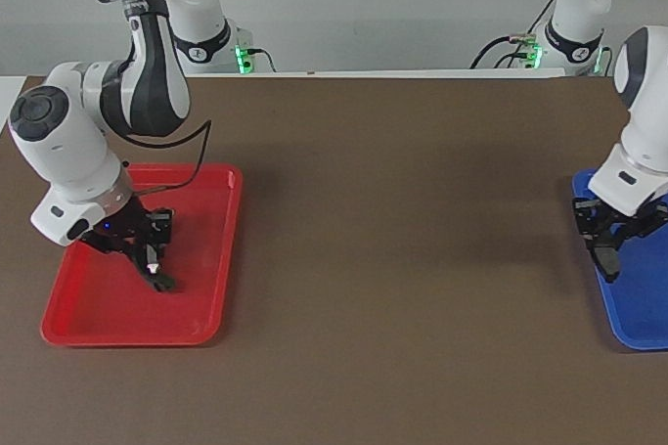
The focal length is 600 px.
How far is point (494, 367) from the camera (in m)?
0.896
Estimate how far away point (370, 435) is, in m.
0.837
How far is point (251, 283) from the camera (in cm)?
96.8
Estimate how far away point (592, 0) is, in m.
1.206
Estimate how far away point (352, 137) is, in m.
1.152
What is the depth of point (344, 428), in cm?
84.2
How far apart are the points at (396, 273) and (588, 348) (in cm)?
31.8
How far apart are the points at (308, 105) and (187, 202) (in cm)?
31.0
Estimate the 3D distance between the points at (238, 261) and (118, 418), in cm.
28.2
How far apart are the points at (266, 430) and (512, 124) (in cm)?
70.8
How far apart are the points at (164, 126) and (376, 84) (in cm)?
55.0
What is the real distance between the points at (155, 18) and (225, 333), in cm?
46.6
